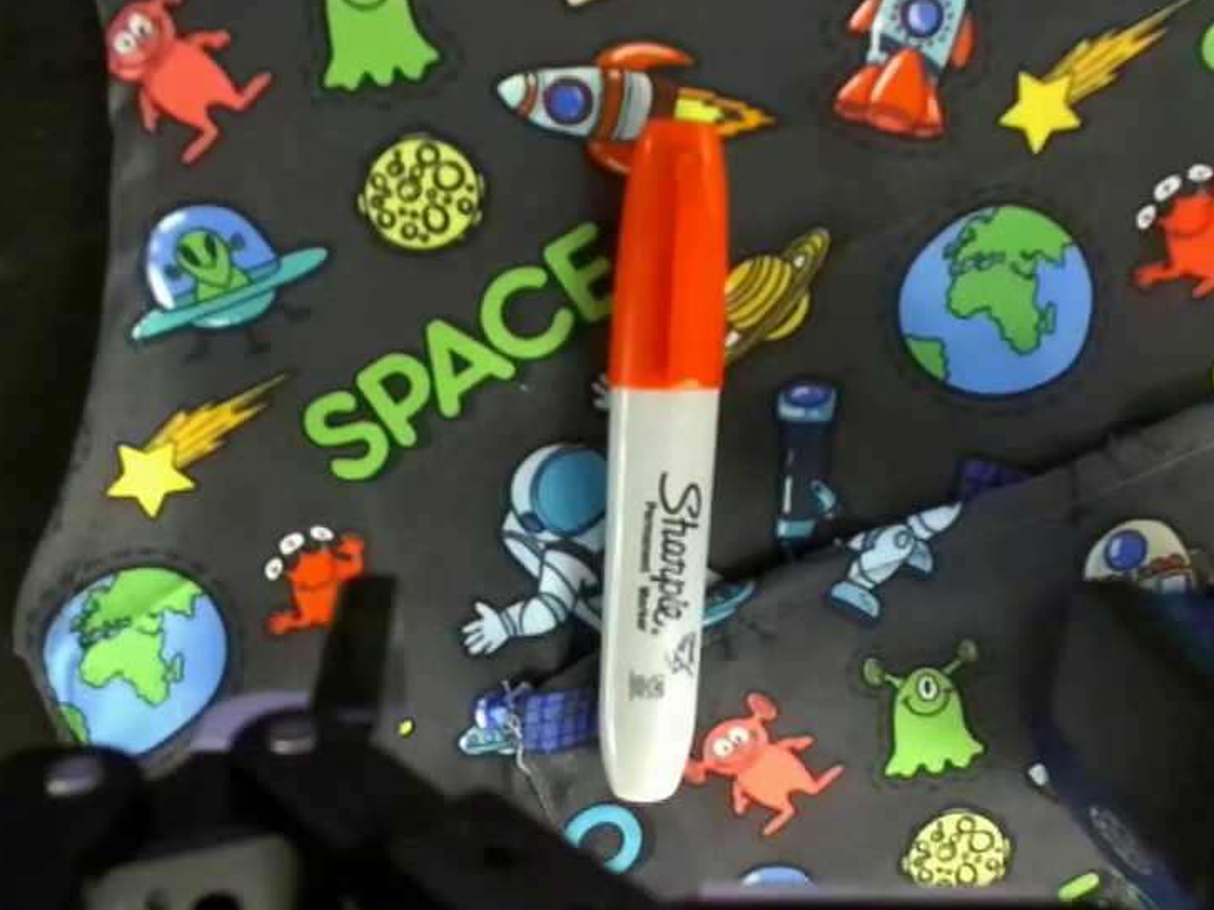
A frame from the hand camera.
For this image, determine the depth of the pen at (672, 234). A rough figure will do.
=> Around 23 cm.
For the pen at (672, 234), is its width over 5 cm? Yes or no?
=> no
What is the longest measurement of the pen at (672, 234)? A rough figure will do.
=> I'd put the pen at (672, 234) at 14 cm.
